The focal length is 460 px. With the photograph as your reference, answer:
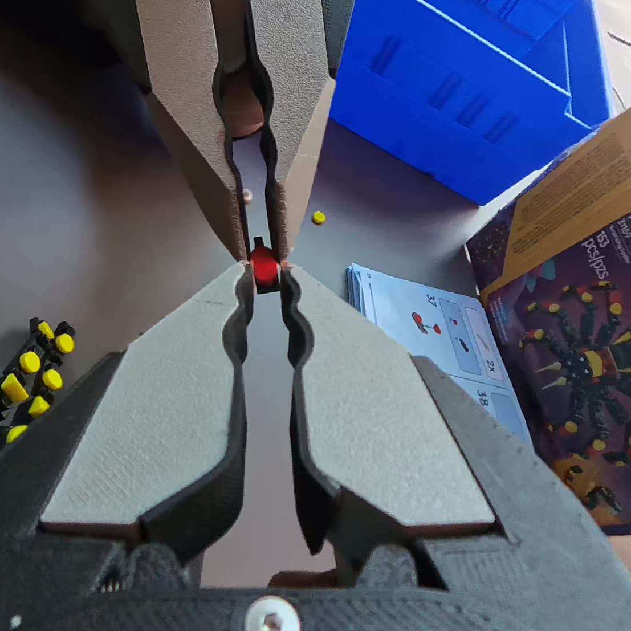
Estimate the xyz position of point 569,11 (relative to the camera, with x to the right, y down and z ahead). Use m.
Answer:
(0.220, -0.269, 0.429)

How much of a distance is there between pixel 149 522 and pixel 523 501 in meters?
0.054

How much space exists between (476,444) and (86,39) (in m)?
0.315

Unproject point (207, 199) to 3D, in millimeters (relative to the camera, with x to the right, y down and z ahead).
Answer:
(-37, -39, 149)

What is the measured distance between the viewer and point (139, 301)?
0.731ft

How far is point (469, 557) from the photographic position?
6.3cm

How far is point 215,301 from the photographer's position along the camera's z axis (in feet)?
0.363

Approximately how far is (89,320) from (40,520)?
16.5cm

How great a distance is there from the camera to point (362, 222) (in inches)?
12.63

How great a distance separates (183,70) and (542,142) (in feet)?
0.870

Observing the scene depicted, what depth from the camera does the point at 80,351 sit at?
0.200 m

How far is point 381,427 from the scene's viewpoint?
0.266 ft

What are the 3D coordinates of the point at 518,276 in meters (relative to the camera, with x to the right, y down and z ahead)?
(0.126, -0.025, 0.308)

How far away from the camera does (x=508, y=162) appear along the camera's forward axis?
34.4 centimetres

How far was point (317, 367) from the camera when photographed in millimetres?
93

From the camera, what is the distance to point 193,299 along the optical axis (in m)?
0.111
